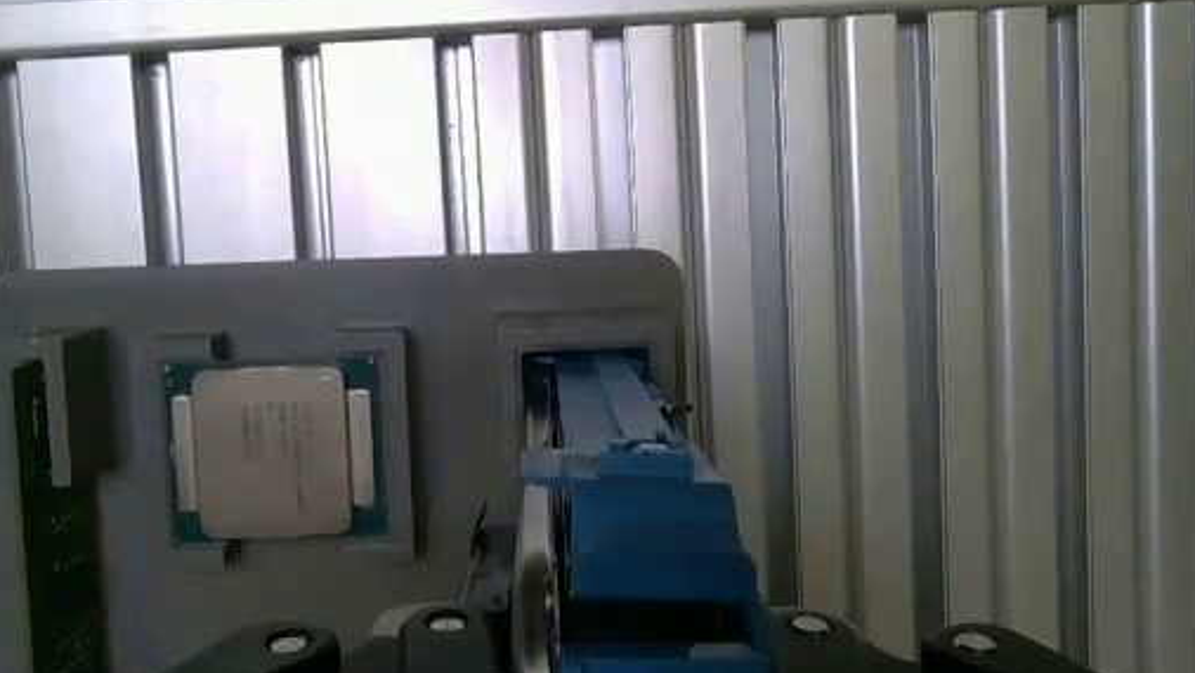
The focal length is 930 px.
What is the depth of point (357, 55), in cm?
24.0
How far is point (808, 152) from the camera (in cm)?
24.3
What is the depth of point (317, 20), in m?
0.239
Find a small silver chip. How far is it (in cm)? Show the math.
Position in the image: (270, 423)
Opposite edges: (267, 366), (275, 536)
Apparent size = √((275 - 267)² + (536 - 366)²) = 170 px
Physical size ≈ 4.2 cm
Distance from the camera = focal length × physical size / apparent size = 930 × 4.2 / 170 = 23.0 cm
